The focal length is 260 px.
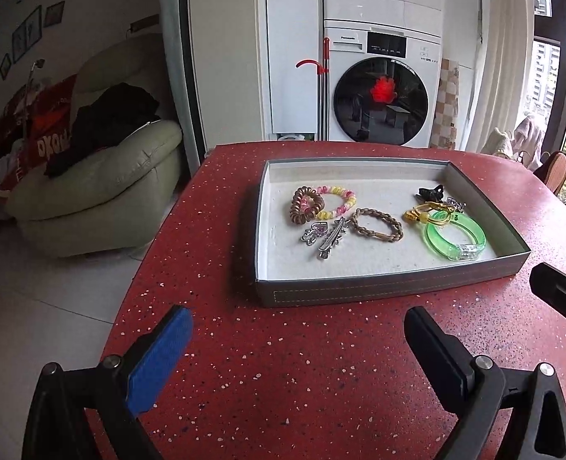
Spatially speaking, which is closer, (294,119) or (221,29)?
(221,29)

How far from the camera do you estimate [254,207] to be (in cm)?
32.7

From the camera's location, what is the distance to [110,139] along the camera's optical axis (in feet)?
2.780

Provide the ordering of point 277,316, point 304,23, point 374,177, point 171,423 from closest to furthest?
point 171,423
point 277,316
point 374,177
point 304,23

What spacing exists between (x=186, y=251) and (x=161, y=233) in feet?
0.178

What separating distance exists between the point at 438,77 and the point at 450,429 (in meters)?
1.401

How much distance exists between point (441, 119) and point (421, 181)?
115.0cm

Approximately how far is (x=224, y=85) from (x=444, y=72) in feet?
3.616

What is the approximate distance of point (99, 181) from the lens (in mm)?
723

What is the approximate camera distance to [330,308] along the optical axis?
0.203 meters

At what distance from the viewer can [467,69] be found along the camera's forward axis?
3.257ft

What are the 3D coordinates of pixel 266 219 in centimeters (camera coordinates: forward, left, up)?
(28.9, 1.8, 1.1)

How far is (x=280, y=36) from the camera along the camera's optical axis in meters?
0.948

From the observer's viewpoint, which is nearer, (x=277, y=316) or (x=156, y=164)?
(x=277, y=316)

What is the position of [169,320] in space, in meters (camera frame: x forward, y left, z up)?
(0.092, 0.046, -0.036)

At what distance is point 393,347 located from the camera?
0.553 ft

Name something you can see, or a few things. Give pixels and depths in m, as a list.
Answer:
- grey tray (379, 290): 0.194 m

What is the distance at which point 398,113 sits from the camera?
110.8 centimetres
